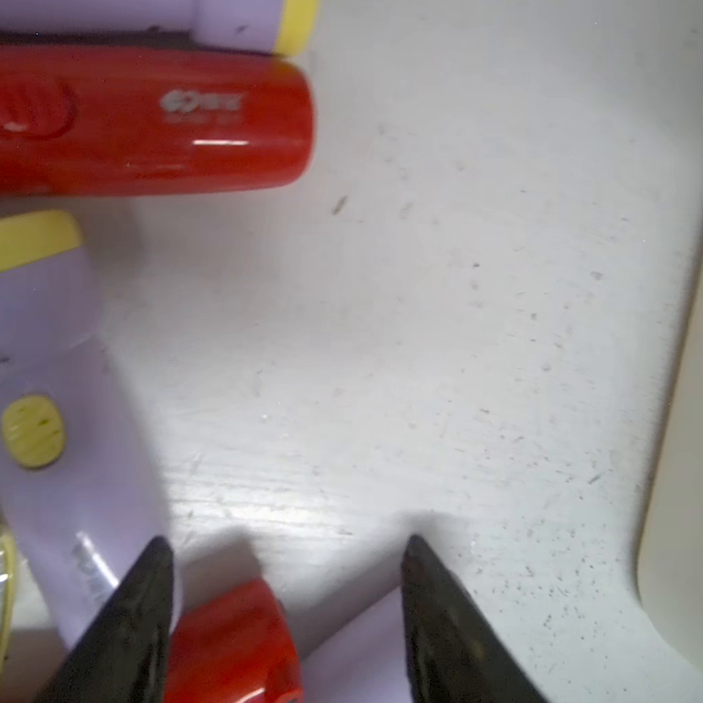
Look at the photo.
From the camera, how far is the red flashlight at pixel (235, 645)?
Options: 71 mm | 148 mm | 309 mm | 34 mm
148 mm

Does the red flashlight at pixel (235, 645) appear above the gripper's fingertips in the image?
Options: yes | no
no

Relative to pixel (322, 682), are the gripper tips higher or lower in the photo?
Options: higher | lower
higher

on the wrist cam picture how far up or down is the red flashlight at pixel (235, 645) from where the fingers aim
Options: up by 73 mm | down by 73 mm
down by 73 mm

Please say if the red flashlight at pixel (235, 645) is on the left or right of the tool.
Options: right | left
left

